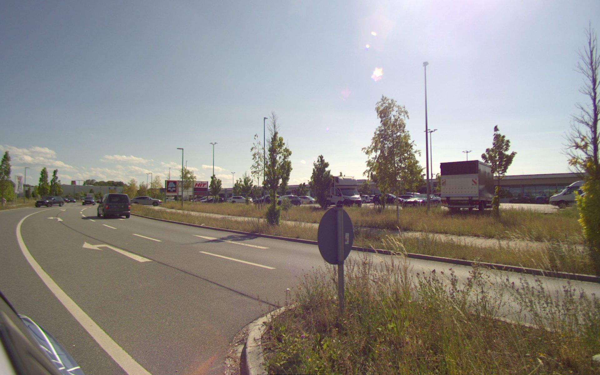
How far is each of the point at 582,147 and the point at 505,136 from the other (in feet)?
37.8

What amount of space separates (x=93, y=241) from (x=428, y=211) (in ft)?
63.1

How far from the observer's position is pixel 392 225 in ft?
49.3

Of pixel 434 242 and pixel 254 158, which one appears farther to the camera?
pixel 254 158

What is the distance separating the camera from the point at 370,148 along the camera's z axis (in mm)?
18359

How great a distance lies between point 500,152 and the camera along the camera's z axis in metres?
17.5

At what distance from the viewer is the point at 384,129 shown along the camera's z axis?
1808 centimetres

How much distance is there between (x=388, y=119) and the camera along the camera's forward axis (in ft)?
59.7

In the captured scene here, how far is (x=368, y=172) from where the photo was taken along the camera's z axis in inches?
718

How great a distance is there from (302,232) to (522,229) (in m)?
9.28

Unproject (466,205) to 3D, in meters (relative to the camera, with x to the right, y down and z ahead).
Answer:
(11.10, 1.22, 20.23)

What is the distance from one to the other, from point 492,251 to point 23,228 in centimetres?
2030

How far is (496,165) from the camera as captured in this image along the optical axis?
18556 millimetres

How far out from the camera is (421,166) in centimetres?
1662

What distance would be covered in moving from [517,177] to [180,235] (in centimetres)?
8130

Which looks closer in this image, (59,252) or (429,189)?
(59,252)

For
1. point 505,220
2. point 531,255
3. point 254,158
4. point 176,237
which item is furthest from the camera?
point 254,158

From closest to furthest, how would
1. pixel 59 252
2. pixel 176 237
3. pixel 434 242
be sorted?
1. pixel 59 252
2. pixel 434 242
3. pixel 176 237

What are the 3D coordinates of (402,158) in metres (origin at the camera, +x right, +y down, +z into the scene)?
(5.69, -1.44, 16.49)

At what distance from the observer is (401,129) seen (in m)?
17.7

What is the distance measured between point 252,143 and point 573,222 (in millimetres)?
21445

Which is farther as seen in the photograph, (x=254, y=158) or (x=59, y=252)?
(x=254, y=158)

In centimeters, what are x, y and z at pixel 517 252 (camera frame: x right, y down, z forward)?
(578, 167, 813)
